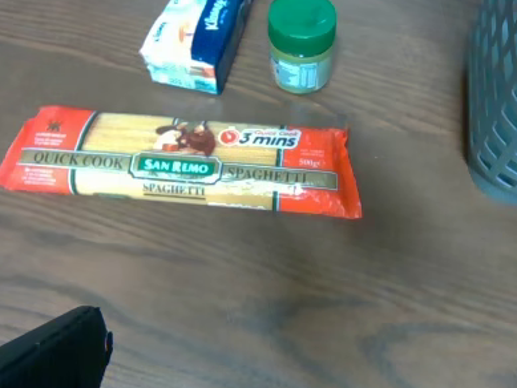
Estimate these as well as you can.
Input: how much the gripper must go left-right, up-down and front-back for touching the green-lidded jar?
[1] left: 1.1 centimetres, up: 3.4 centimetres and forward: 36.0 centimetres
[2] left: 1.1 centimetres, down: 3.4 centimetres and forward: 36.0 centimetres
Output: 1
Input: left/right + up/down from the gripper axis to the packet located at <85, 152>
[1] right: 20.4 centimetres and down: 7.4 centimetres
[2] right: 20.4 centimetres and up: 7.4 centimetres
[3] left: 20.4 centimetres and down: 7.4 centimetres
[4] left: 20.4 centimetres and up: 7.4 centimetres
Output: 3
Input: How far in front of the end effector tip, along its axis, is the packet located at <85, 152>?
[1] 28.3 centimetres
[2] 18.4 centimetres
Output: 1
